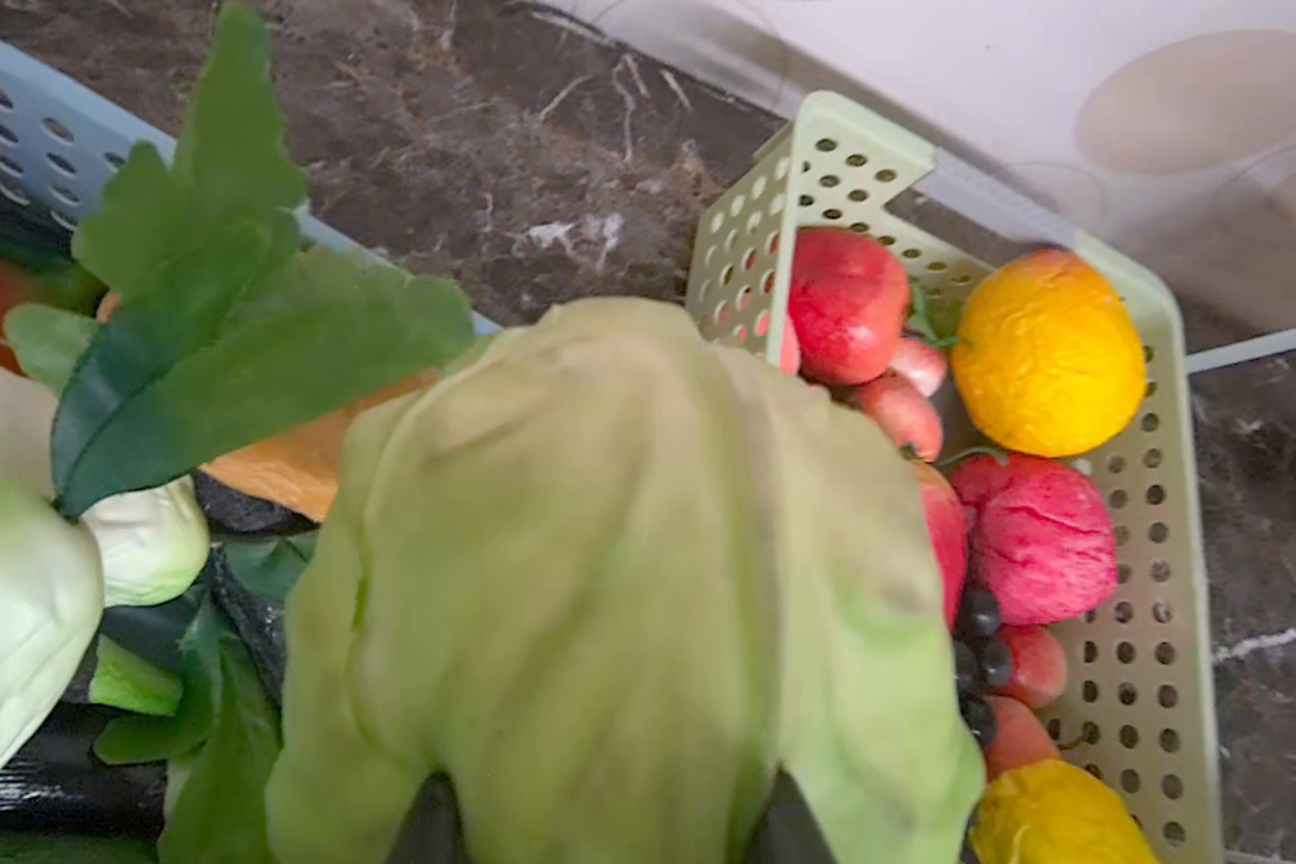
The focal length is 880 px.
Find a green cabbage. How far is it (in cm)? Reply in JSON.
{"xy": [615, 607], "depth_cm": 8.3}
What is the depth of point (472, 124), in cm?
35.1
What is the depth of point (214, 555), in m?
0.234
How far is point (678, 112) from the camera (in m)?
0.400
